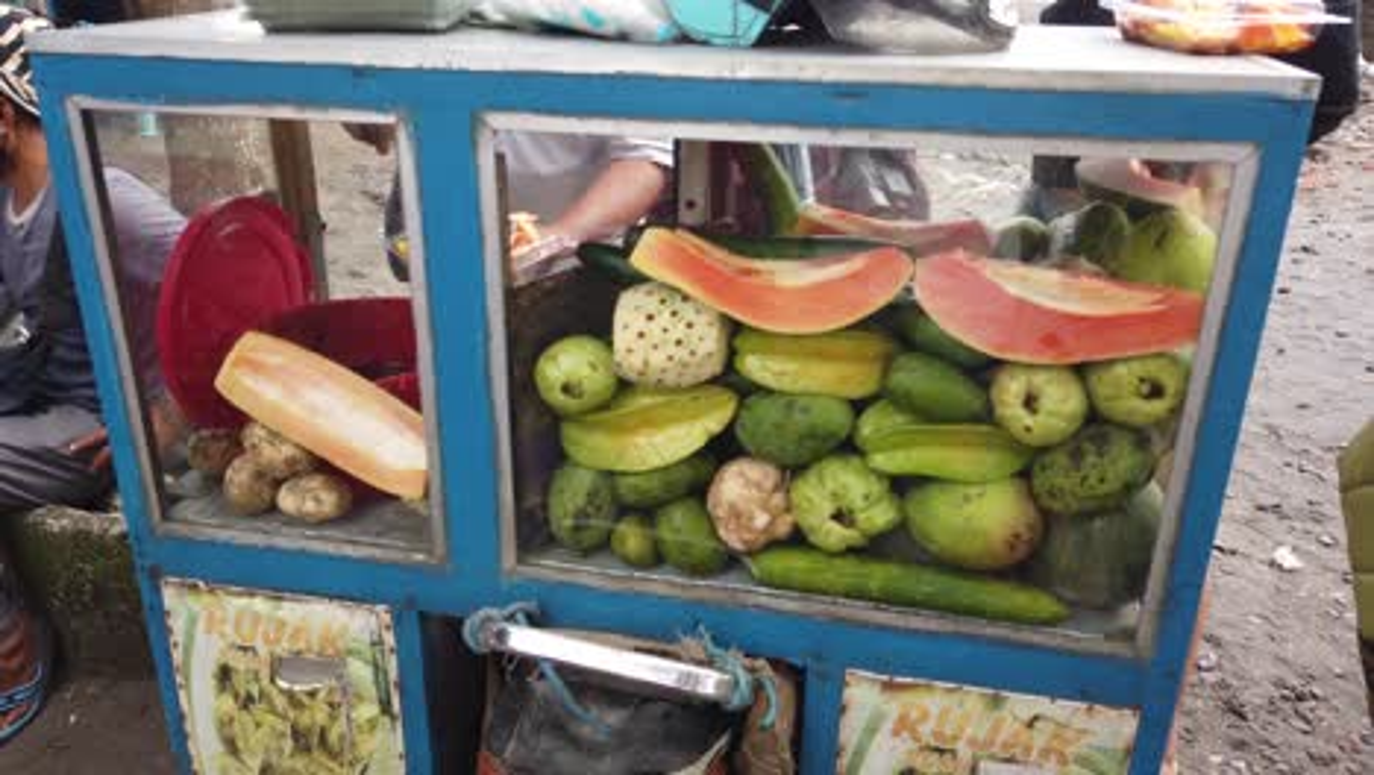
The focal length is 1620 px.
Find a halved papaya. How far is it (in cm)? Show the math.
Pixel: (1052, 312)
Edge pixels: (917, 295), (1199, 327)
Span in the image = √((1199 − 917)² + (327 − 295)²) = 284 px
True span ≈ 25.2 cm
Depth = focal length × true span ÷ span in the image = 1620 × 25.2 ÷ 284 = 143.7 cm
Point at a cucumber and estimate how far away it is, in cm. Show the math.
Pixel: (905, 585)
Edge pixels: (747, 562), (1067, 609)
Span in the image = √((1067 − 747)² + (609 − 562)²) = 323 px
True span ≈ 30.5 cm
Depth = focal length × true span ÷ span in the image = 1620 × 30.5 ÷ 323 = 153.0 cm
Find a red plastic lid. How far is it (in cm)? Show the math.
Pixel: (224, 297)
Edge pixels: (180, 406), (265, 201)
Span in the image = √((265 − 180)² + (406 − 201)²) = 222 px
True span ≈ 24.0 cm
Depth = focal length × true span ÷ span in the image = 1620 × 24.0 ÷ 222 = 175.1 cm
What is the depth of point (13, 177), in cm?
228.9
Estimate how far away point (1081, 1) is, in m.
2.309
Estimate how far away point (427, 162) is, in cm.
143.6
